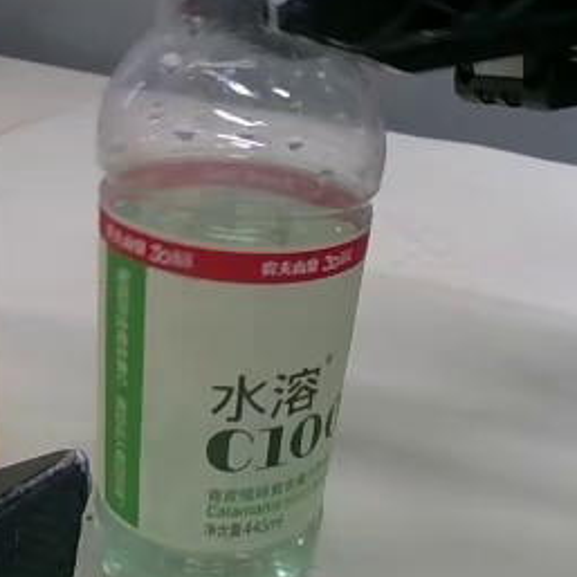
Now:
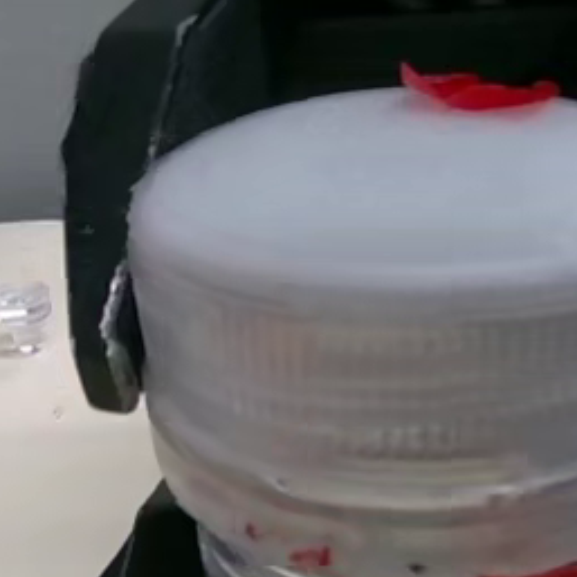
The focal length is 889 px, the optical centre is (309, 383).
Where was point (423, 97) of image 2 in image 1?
out of view
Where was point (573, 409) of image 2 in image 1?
out of view
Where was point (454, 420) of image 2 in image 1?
out of view
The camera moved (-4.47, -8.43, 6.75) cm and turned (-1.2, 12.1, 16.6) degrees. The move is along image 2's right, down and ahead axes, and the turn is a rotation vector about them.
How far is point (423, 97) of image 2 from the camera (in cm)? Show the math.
Match in image 1: out of view, so can't triangulate
Depth ≈ 6.7 cm
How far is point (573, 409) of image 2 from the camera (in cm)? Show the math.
Match in image 1: out of view, so can't triangulate
Depth ≈ 5.2 cm
